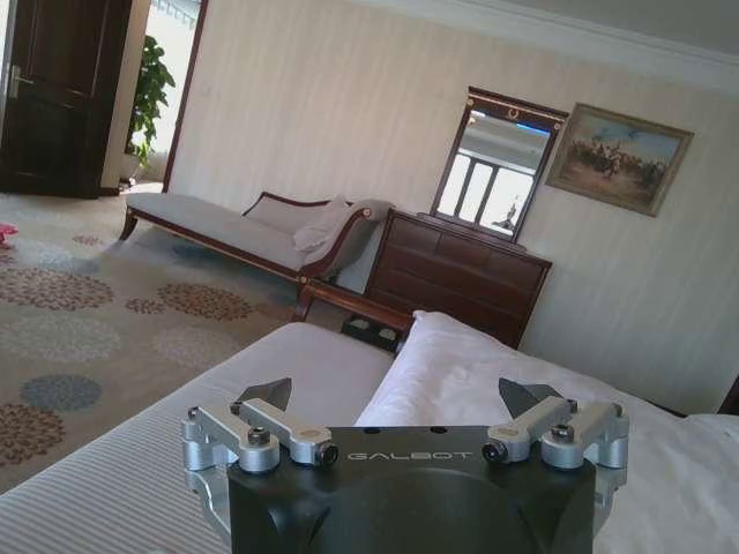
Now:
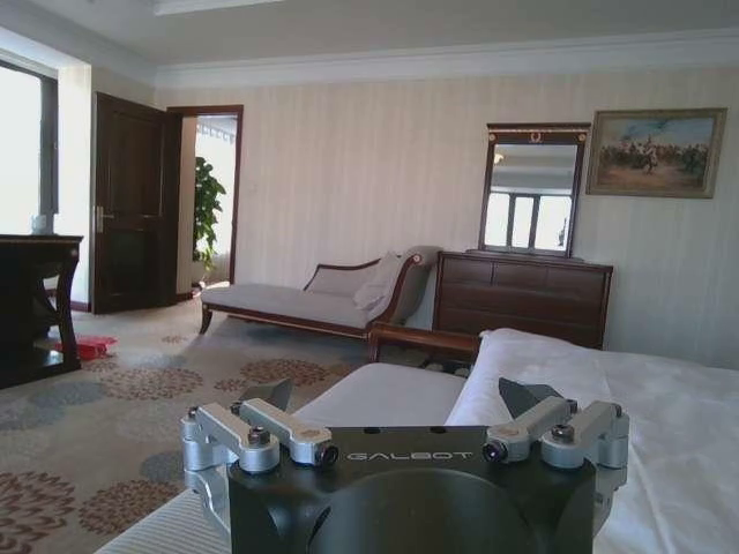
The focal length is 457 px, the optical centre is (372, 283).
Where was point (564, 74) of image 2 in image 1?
[557, 54]
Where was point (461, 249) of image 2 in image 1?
[413, 212]
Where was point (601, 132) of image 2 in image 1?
[575, 125]
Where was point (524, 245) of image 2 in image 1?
[473, 217]
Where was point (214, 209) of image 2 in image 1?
[158, 101]
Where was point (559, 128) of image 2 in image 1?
[538, 111]
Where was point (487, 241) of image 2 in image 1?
[440, 208]
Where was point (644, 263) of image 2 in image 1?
[580, 264]
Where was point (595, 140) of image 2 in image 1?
[568, 132]
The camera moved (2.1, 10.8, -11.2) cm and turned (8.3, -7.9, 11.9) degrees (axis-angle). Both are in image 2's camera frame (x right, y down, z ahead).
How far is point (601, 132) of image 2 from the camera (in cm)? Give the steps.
Match in image 1: (575, 125)
Lens distortion: small
With the camera's turn undone = (575, 125) rotated by (-8.3, 7.9, -11.9) degrees = (612, 143)
Parallax in x = 612 − 601 = 11 px
Pixels from centre = 612 − 372 = 240 px
Depth = (focal length × move right − pixels from centre × move ahead) / parallax = (457 × 2.1 − 240 × (-11.2)) / 11 = (959.7 − (-2688)) / 11 = 3647.7 / 11 = 331.6 cm
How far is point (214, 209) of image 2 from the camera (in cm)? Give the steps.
Match in image 1: (158, 101)
Lens distortion: small
With the camera's turn undone = (158, 101) rotated by (-8.3, 7.9, -11.9) degrees = (214, 218)
Parallax in y = 218 − 209 = 9 px, too small to triangulate
Estimated depth ≈ 565.5 cm
